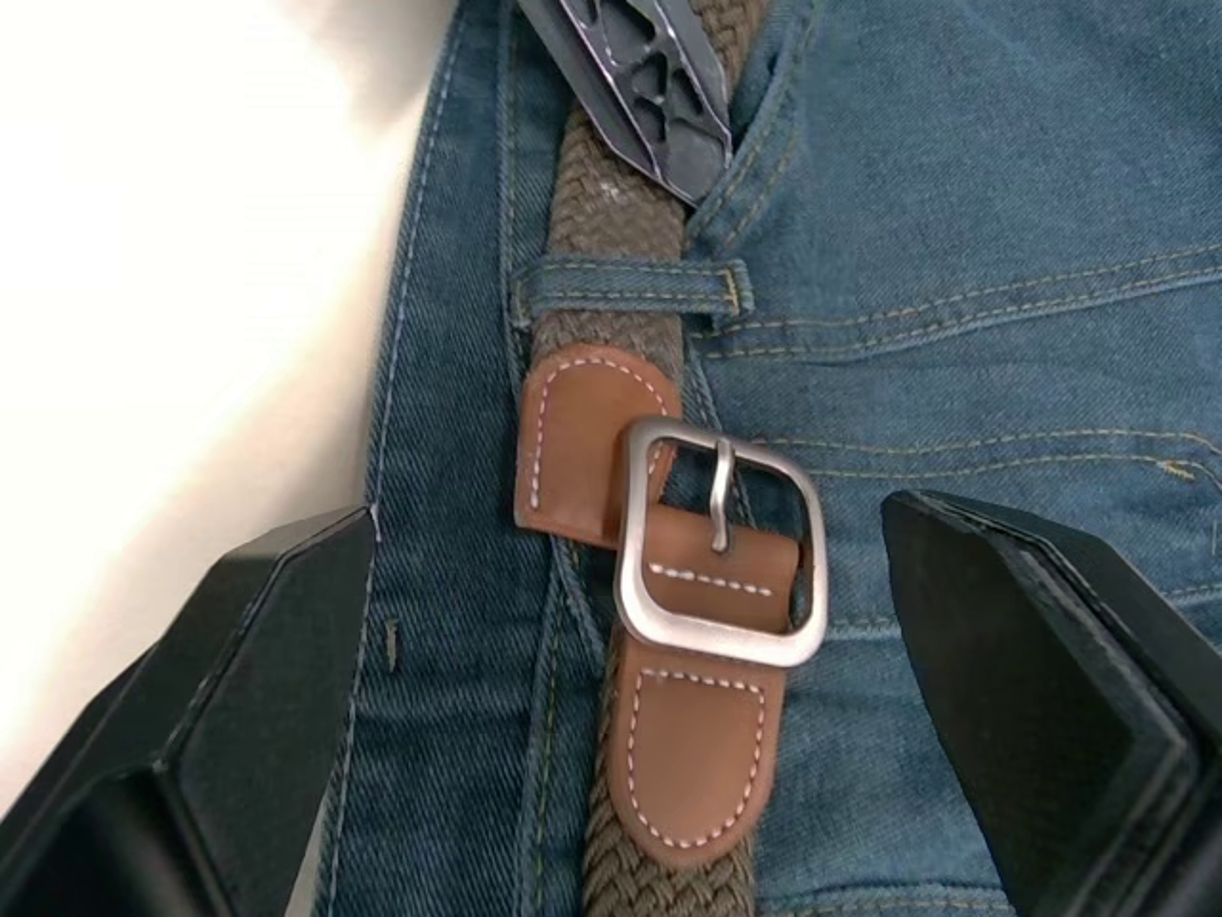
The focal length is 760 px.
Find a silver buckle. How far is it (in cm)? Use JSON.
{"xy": [655, 625], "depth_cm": 11.6}
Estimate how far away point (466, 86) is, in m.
0.157
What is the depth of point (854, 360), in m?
0.158
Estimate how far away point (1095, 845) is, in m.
0.060
